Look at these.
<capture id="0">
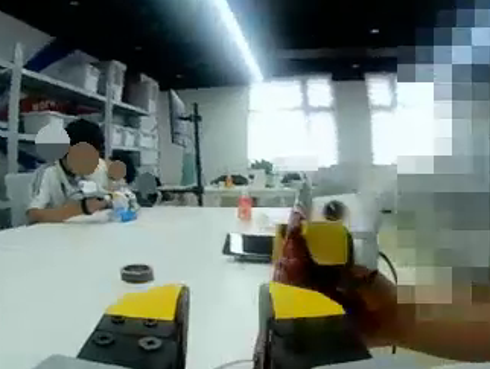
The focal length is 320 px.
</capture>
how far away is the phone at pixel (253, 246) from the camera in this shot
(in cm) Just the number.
93.3

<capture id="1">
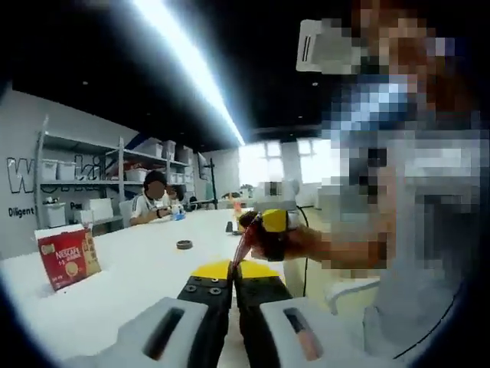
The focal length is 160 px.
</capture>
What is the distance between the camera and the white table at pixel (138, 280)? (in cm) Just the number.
38.5

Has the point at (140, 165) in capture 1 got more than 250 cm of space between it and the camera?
yes

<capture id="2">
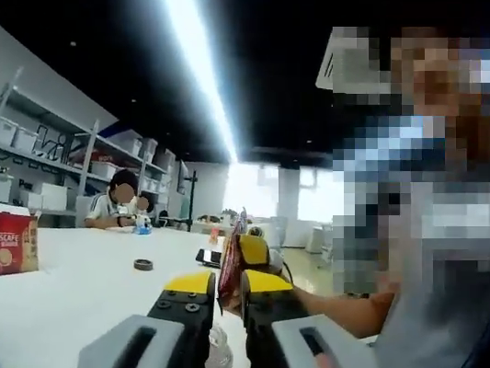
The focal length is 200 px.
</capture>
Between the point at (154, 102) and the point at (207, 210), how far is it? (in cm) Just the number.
305.2

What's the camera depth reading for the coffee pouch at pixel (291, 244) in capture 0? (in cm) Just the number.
19.1

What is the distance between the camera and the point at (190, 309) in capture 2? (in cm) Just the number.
6.6

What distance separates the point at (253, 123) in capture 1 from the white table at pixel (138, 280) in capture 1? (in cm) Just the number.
421.1

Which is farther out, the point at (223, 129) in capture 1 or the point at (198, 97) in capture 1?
point at (223, 129) in capture 1

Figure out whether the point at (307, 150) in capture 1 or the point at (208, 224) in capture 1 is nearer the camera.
point at (208, 224) in capture 1

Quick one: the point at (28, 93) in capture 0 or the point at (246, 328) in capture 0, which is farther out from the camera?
point at (28, 93) in capture 0

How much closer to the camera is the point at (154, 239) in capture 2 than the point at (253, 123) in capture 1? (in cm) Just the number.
278.2

